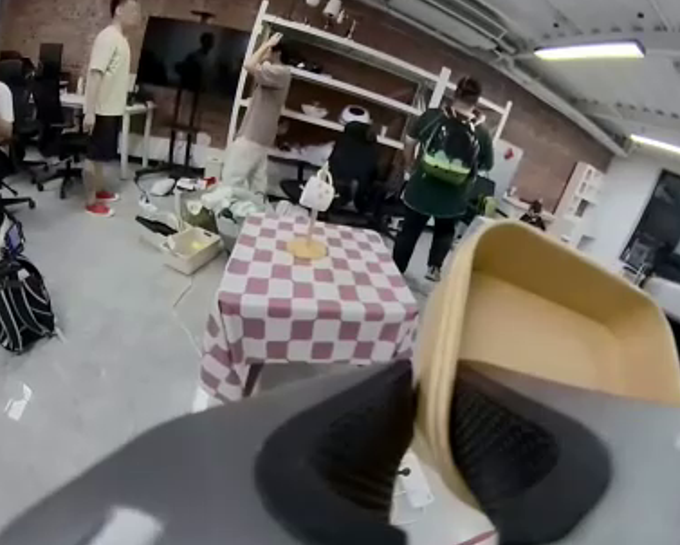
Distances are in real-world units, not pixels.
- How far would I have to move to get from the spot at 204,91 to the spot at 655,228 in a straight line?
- 7.72 m
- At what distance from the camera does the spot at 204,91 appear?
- 2.46 m
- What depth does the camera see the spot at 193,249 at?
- 1.95 m
